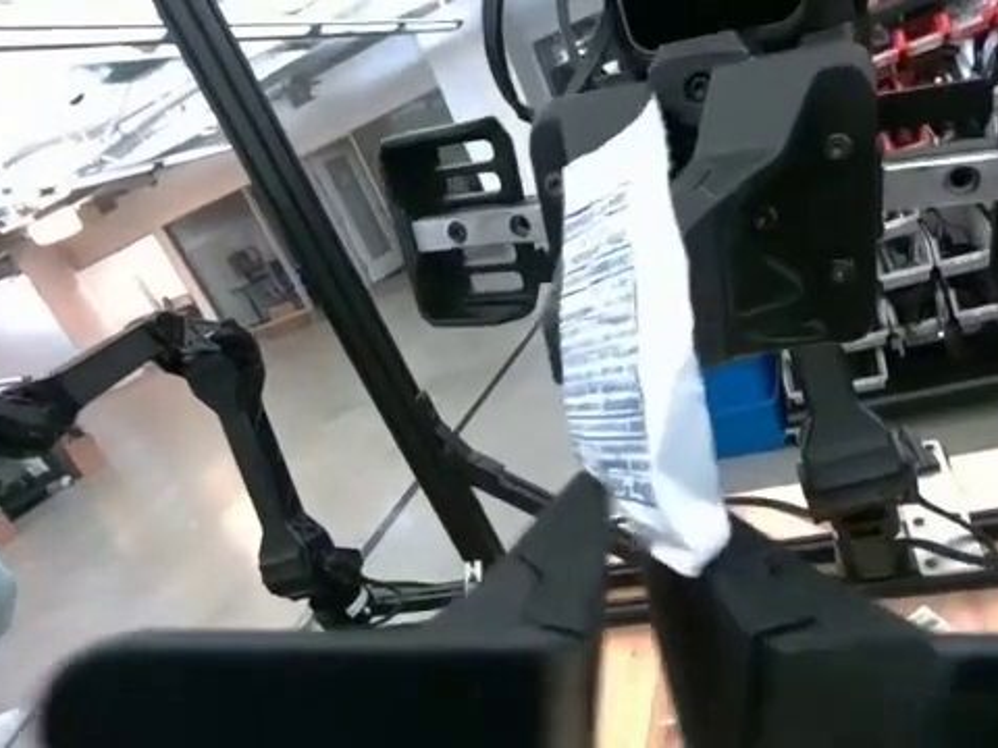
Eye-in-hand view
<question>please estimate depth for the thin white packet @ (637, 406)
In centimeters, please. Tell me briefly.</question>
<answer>In this image, the depth of the thin white packet @ (637, 406) is roughly 8.2 cm.</answer>
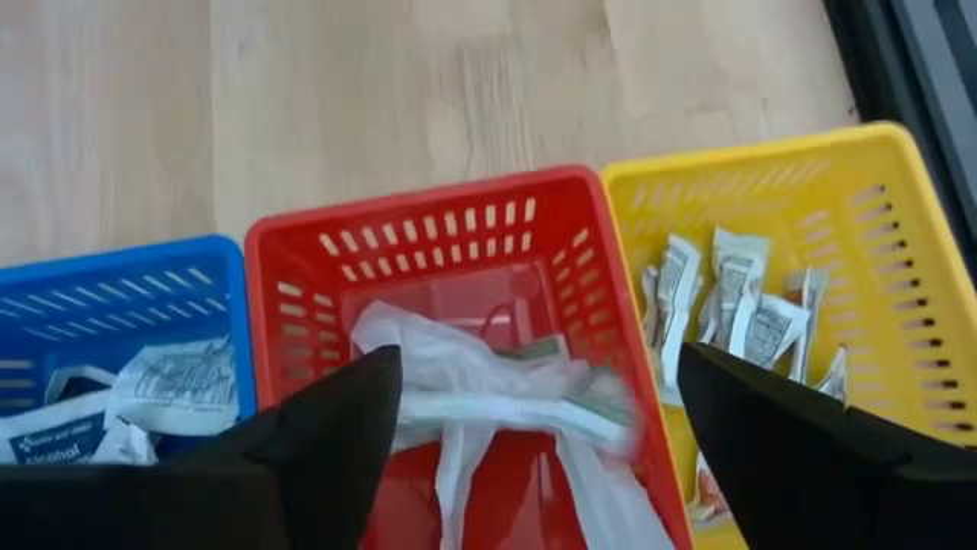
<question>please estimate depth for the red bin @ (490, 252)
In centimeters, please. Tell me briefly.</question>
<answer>In this image, the depth of the red bin @ (490, 252) is roughly 19.7 cm.</answer>
